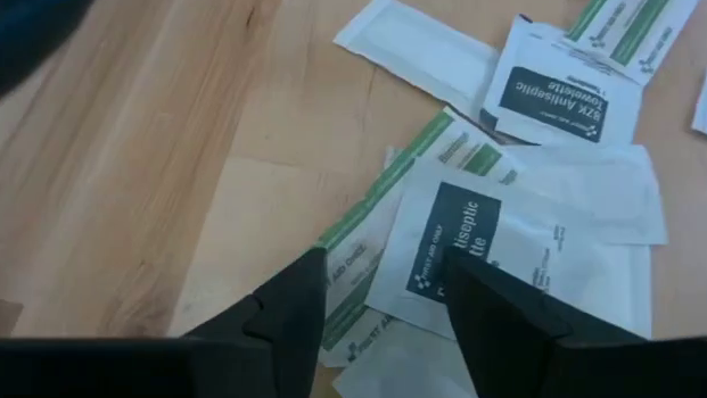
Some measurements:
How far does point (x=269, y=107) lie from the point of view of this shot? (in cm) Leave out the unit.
13.5
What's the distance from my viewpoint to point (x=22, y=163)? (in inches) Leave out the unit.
4.9
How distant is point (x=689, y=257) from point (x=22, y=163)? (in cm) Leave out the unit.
22.3
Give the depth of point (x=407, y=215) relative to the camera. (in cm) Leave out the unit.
12.1
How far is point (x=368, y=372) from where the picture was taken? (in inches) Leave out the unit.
4.0
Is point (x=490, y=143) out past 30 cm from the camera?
No.
